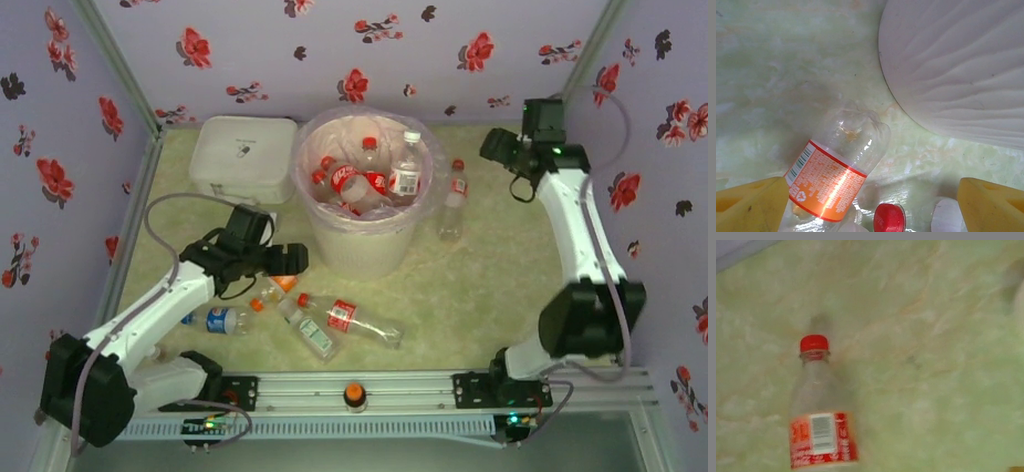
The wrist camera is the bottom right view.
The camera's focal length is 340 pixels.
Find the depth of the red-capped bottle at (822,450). Looks like 279 mm.
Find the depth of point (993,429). Looks like 320 mm.
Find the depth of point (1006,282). Looks like 358 mm.
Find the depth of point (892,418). Looks like 340 mm.
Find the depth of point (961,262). Looks like 374 mm.
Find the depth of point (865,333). Looks like 371 mm.
